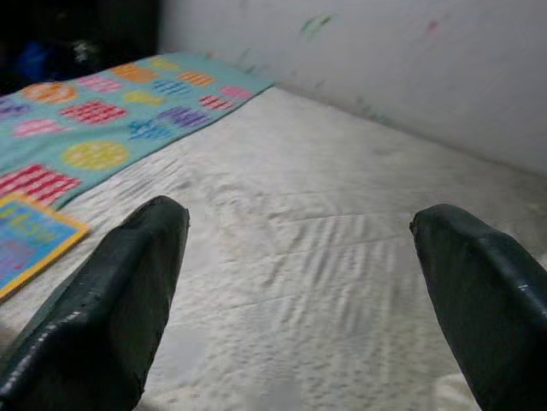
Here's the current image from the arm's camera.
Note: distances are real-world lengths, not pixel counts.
Q1. How far from pixel <222, 229> is pixel <409, 344>?
A1. approximately 0.398 m

Q2. Calculate the distance from pixel <397, 282> to pixel <488, 228>.
A2. approximately 0.673 m

Q3. Check: pixel <508, 240> nearer than 0.2 m to camera? Answer yes or no.
A3. yes

